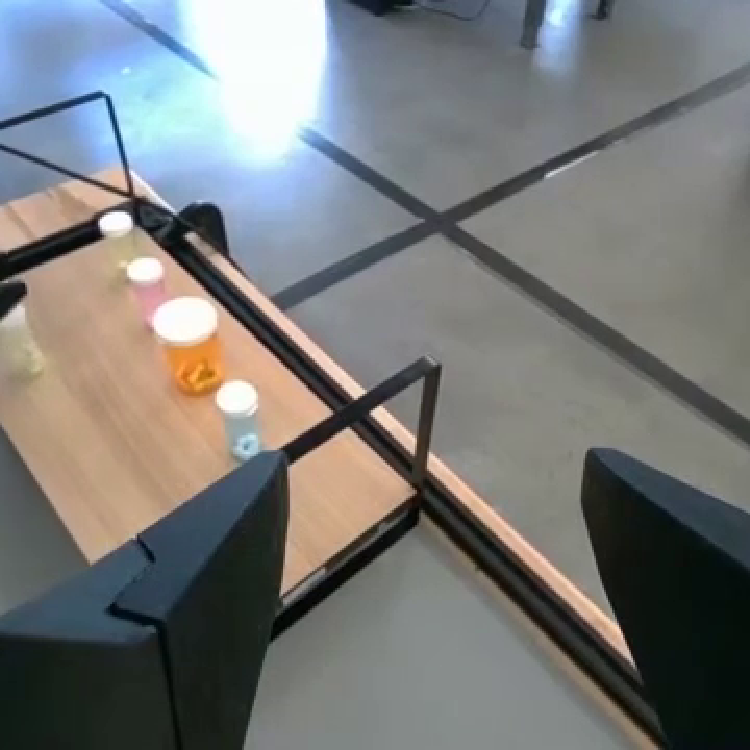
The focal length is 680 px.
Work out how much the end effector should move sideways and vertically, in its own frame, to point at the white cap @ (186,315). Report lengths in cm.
15.8 to the left; 7.6 down
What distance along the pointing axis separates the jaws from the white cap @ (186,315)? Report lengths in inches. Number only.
15.0
